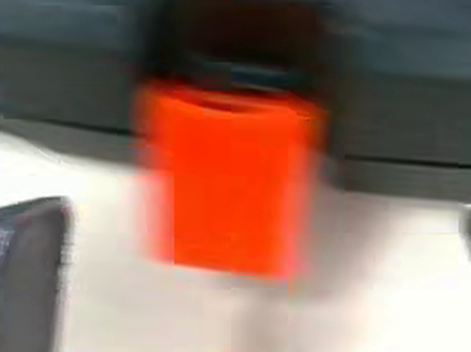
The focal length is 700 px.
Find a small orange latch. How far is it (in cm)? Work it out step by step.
Position in the image: (228, 155)
Edges: (215, 269), (232, 92)
Size in pixels = √((232 - 215)² + (269 - 92)²) = 178 px
True size ≈ 3.2 cm
Distance = focal length · true size / size in pixels = 700 · 3.2 / 178 = 12.6 cm
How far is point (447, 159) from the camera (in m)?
0.13
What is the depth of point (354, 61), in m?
0.11
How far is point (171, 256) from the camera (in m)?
0.12
